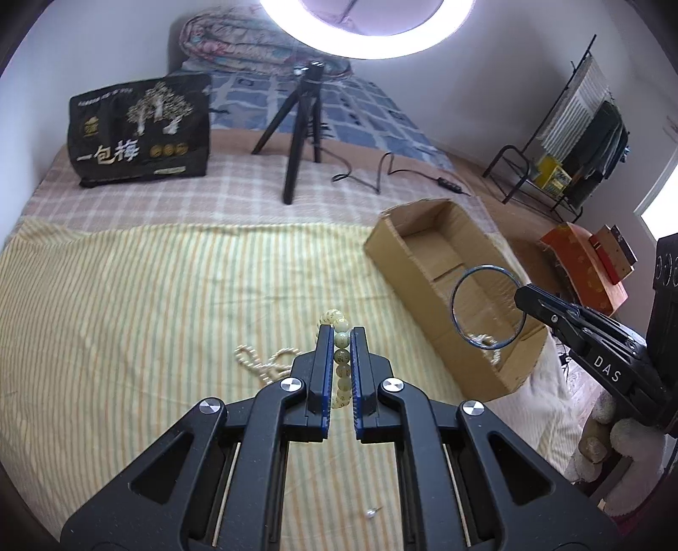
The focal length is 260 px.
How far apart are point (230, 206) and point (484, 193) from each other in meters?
1.725

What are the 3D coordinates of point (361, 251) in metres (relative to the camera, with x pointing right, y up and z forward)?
(0.027, 0.021, 0.334)

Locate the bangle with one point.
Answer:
(487, 312)

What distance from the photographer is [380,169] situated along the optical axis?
49.4 cm

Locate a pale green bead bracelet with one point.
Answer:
(341, 360)

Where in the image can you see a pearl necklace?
(256, 362)

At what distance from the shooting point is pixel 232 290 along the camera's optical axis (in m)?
0.246

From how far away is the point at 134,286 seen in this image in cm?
20.6

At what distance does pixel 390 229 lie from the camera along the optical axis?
28.0 cm

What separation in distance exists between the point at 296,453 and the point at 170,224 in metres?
0.277

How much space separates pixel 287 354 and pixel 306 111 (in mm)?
298

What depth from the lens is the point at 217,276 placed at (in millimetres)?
249

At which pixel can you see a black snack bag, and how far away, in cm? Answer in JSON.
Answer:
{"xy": [140, 127], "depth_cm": 23.6}

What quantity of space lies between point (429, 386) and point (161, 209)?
384 millimetres

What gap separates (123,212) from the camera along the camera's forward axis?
0.246 m

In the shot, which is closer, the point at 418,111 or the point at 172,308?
the point at 172,308

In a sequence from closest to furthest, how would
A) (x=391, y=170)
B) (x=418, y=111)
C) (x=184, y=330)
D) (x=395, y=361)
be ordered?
(x=184, y=330)
(x=395, y=361)
(x=391, y=170)
(x=418, y=111)

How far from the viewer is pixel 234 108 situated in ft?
1.681

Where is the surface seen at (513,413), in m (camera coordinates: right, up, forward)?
(0.236, -0.198, 0.256)

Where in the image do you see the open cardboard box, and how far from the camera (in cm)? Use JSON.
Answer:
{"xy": [407, 271], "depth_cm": 27.7}

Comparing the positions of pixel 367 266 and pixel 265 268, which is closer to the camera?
pixel 265 268

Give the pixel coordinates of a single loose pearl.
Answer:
(371, 514)

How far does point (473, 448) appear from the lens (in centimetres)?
4.9
